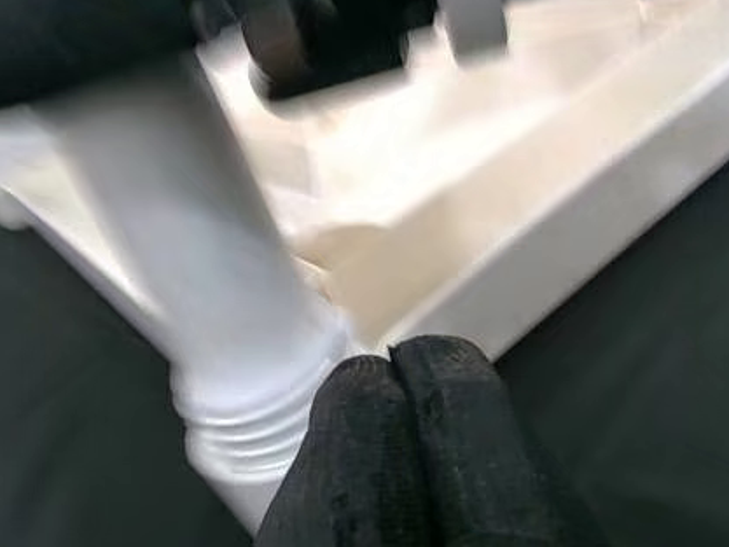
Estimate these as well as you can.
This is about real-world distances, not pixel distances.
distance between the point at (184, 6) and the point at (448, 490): 0.09 meters
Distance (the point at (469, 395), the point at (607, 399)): 0.16 meters
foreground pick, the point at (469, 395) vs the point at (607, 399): the point at (469, 395)
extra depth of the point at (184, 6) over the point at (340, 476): 0.05 meters
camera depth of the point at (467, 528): 0.06 meters
